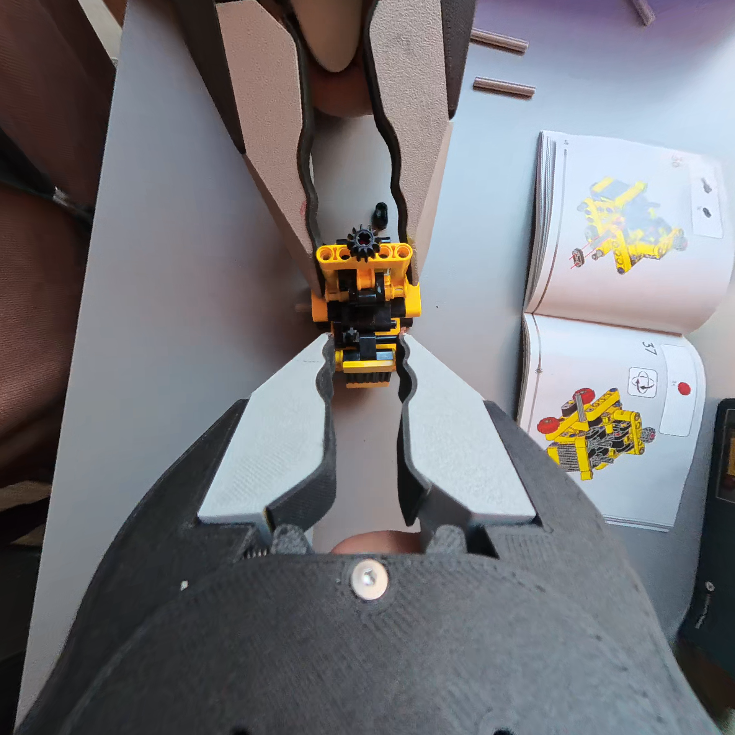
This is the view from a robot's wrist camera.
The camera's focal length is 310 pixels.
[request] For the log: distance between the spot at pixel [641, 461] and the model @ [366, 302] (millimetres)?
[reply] 184 mm.
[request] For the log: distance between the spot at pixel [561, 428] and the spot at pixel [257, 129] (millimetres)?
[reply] 206 mm.
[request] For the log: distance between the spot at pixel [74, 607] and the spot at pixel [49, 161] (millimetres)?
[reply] 256 mm.
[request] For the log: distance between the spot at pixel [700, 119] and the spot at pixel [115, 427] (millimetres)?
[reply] 418 mm.
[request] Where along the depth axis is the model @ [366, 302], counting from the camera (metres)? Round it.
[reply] 0.14 m.
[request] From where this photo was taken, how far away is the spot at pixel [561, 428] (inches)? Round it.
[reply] 7 in.
